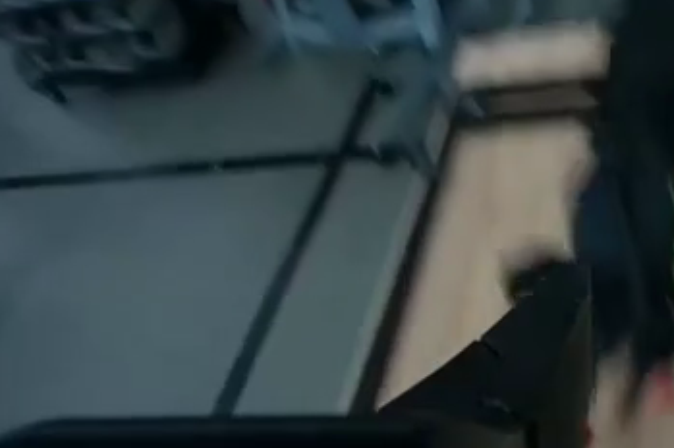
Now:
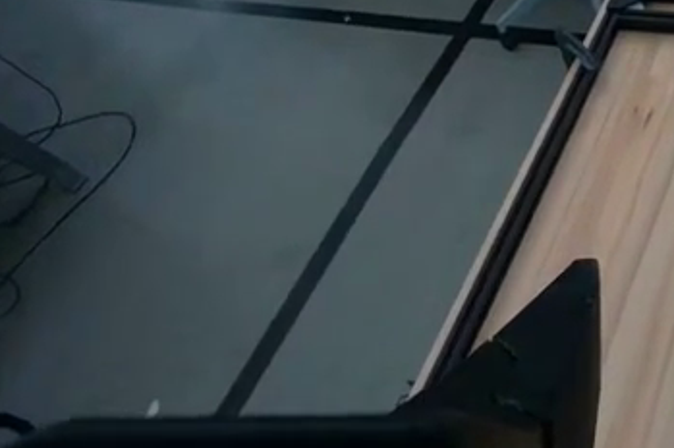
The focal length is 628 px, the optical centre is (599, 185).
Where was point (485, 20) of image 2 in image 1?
[358, 142]
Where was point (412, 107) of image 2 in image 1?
[296, 242]
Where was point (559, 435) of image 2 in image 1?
on the gripper
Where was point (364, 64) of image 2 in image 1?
[239, 209]
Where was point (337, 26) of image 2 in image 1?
[205, 175]
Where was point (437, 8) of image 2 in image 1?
[309, 139]
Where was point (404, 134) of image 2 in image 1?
[292, 271]
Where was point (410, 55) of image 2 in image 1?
[287, 189]
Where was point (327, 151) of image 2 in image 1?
[210, 306]
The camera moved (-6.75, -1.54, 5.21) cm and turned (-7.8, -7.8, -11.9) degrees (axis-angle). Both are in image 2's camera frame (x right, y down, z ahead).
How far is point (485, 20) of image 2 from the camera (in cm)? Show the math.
In image 1: (358, 142)
Lens distortion: small
With the camera's turn undone = (358, 142) rotated by (7.8, 7.8, 11.9) degrees = (469, 19)
Shift in x = 469 − 485 = -16 px
Pixels from centre = 469 − 599 = -130 px
Depth = (focal length × move right − pixels from centre × move ahead) ÷ shift = (628 × (-6.75) − (-130) × 5.21) ÷ (-16) = (-4239 − (-677.3)) ÷ (-16) = -3561.7 ÷ (-16) = 222.6 cm
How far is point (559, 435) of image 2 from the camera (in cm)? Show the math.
In image 1: it moves with the camera, so can't triangulate
Estimated depth ≈ 6.6 cm
